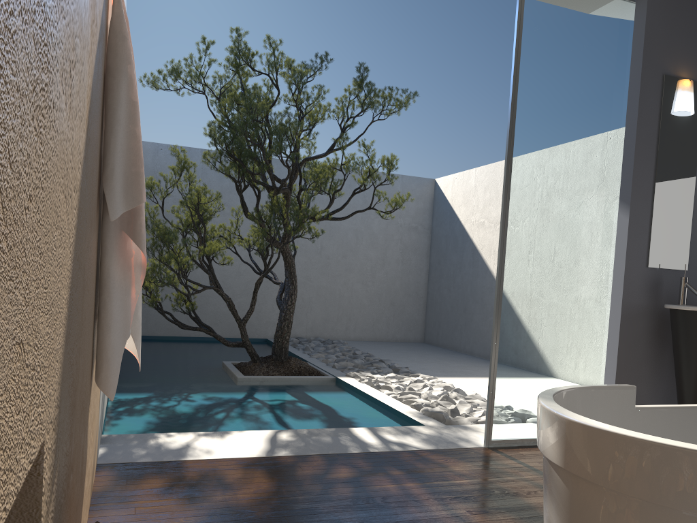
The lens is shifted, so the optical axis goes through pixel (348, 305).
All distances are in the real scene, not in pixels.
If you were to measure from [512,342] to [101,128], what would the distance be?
275 cm

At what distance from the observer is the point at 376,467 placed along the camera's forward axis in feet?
10.7

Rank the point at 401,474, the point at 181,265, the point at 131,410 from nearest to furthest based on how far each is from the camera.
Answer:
the point at 401,474 < the point at 131,410 < the point at 181,265

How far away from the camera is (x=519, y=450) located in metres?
3.78

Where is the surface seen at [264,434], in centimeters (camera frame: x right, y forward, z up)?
(-53, 379, -82)

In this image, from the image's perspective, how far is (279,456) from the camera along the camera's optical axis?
3344 mm

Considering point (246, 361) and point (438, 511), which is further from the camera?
point (246, 361)

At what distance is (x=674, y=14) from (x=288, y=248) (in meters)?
3.89

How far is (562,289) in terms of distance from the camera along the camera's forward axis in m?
3.95

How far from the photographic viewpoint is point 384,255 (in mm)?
9862

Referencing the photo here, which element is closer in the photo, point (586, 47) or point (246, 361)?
point (586, 47)

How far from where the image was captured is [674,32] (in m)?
3.98

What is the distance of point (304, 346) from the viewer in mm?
8403

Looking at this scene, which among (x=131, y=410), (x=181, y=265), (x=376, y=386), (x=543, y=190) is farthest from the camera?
(x=376, y=386)

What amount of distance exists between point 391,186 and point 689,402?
677 centimetres

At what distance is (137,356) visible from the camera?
8.84ft

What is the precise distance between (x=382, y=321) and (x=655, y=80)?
252 inches

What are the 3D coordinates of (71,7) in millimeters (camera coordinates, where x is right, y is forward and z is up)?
(-463, 1005, 496)

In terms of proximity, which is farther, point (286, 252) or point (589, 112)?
point (286, 252)

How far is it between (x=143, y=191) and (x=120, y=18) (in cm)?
60

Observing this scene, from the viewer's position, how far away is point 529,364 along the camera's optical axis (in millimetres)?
3900

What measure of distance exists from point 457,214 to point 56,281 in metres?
8.74

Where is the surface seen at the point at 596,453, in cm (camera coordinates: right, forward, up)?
(57, 138, -34)
